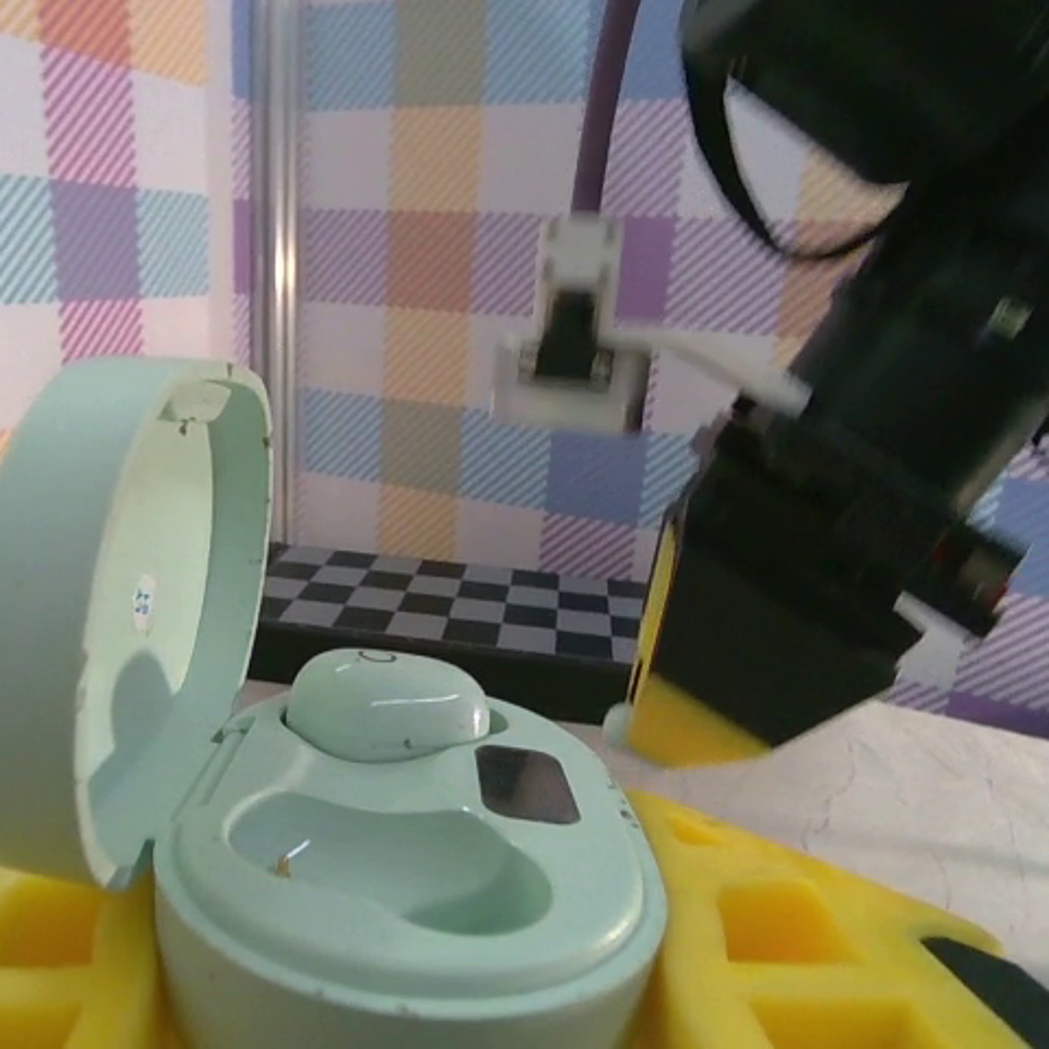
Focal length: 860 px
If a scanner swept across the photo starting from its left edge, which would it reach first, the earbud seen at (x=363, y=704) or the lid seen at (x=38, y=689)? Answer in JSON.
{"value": "the lid"}
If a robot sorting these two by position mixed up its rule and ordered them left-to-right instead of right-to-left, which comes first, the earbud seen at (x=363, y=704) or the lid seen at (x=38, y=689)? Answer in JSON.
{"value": "the lid"}
